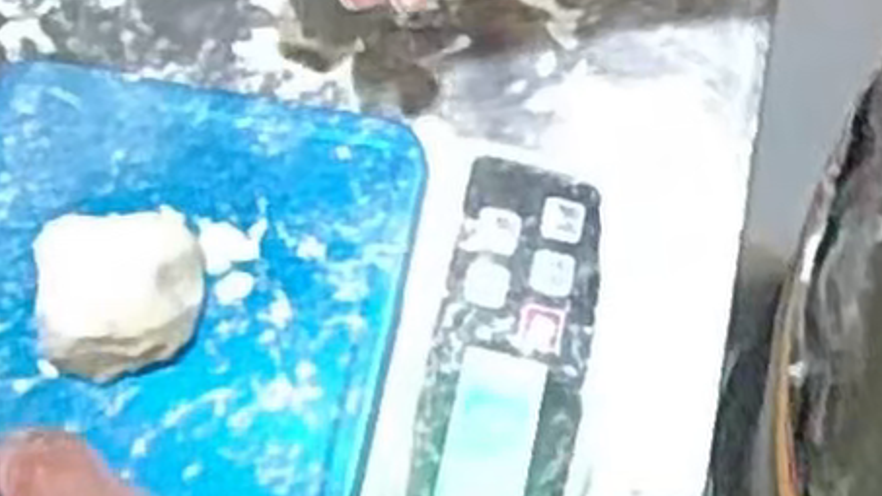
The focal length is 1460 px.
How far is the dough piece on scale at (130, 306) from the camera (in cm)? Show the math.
Opposite edges: (34, 292), (206, 292)
Physical size ≈ 5.2 cm
Apparent size = 206 - 34 = 172 px
Distance = focal length × physical size / apparent size = 1460 × 5.2 / 172 = 44.1 cm
